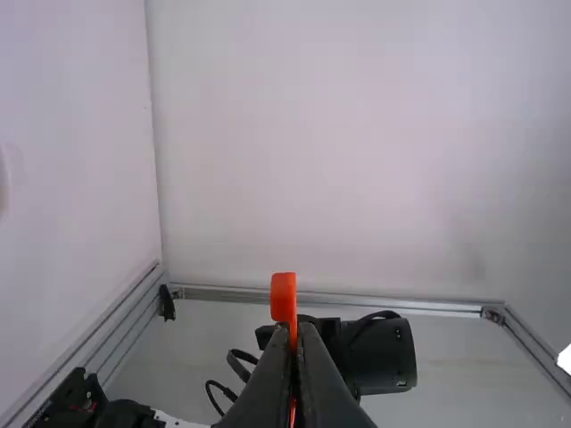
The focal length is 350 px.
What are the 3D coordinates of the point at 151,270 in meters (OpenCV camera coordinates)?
(-0.385, 0.144, 0.940)

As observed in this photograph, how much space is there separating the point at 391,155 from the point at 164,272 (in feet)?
2.313

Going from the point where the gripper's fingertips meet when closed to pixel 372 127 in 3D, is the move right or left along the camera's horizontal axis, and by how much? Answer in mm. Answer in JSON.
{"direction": "right", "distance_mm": 203}

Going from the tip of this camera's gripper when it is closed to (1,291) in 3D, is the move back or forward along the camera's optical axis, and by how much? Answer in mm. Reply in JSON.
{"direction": "forward", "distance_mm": 380}

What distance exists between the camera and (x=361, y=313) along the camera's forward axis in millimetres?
1009

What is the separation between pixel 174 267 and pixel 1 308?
0.569 metres

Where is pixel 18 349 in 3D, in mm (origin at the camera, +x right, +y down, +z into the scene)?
(-406, 194, 509)

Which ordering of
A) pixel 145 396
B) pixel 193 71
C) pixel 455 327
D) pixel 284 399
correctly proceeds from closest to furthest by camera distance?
1. pixel 284 399
2. pixel 145 396
3. pixel 193 71
4. pixel 455 327

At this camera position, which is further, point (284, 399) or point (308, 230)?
point (308, 230)

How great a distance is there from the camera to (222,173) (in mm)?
955

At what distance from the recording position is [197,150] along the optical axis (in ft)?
3.088

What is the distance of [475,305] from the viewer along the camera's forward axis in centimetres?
100.2

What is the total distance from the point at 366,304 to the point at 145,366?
598 mm

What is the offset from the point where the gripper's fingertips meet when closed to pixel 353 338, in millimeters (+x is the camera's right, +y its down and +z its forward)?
(49, 65, 192)

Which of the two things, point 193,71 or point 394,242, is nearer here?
point 193,71

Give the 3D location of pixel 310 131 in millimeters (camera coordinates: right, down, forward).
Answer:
(46, -224, 907)

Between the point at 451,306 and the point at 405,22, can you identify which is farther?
the point at 451,306

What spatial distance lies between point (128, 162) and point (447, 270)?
0.894 metres

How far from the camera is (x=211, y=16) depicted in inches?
33.12

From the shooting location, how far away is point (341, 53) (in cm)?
84.7

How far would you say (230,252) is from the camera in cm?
102.1

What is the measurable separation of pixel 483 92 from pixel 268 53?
541 millimetres

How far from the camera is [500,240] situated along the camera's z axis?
0.962 m

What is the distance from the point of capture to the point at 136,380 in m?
0.761

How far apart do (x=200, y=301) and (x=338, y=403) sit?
104.1 centimetres

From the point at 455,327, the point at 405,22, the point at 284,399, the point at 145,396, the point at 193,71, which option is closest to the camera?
the point at 284,399

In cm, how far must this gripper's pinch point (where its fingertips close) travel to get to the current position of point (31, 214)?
58.1
